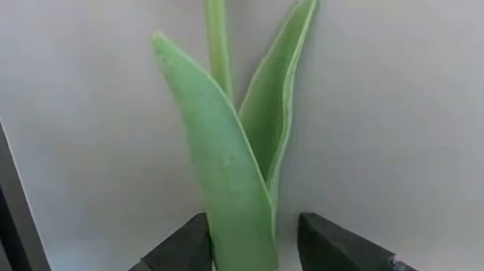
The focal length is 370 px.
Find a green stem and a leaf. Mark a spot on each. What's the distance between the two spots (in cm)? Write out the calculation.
Green stem: pixel (216, 35), depth: about 8.3 cm
Leaf: pixel (265, 113), depth: about 8.9 cm
Difference in the image plane: about 2.0 cm
Depth difference = 8.9 - 8.3 = 0.6 cm
Total distance = sqrt(difference in the image plane^2 + depth difference^2) = sqrt(2.0^2 + 0.6^2) = 2.1 cm
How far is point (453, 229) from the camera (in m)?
0.10
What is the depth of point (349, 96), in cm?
8.8
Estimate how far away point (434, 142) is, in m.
0.09
